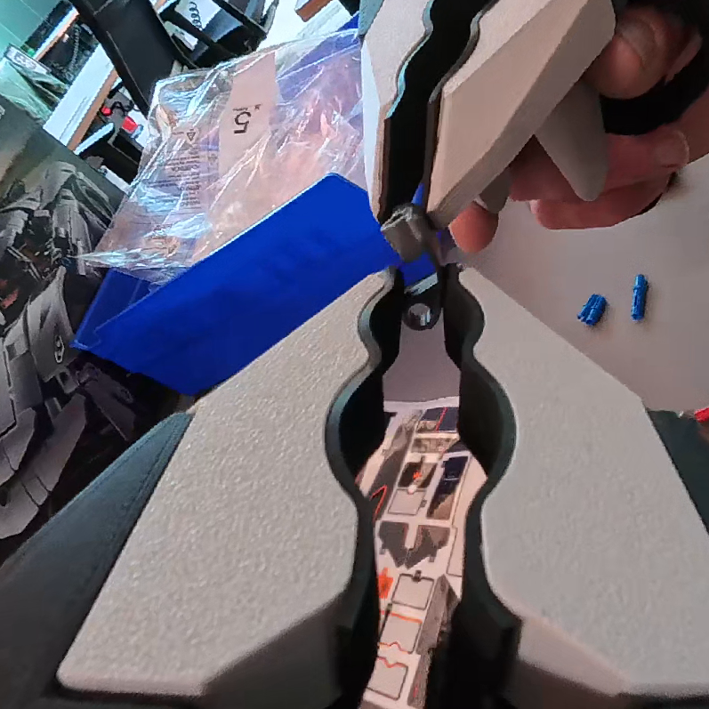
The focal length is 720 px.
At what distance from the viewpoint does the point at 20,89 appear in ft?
16.514

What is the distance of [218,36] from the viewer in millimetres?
3171

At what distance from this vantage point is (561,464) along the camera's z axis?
85mm

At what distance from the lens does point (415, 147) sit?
0.495 ft

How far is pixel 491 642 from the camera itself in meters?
0.070

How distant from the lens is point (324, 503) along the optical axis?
0.269 ft

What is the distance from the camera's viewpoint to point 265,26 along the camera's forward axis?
125.64 inches
